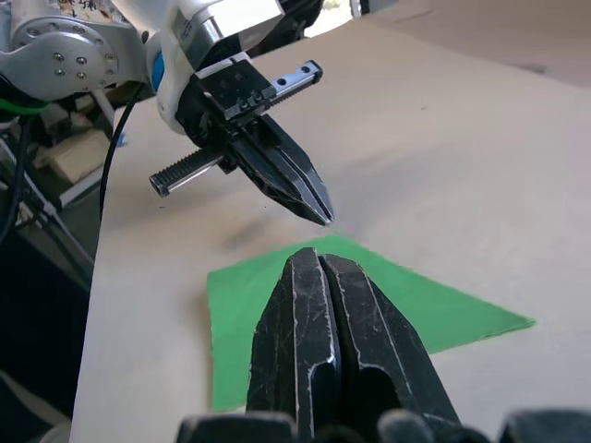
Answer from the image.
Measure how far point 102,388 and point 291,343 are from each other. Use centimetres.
About 15.7 centimetres.
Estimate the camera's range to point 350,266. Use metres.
About 0.082 metres.
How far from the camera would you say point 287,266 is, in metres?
About 0.080 metres.
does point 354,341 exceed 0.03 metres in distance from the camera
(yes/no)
Yes.
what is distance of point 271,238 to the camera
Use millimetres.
About 220 millimetres.
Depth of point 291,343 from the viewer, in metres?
About 0.060 metres.
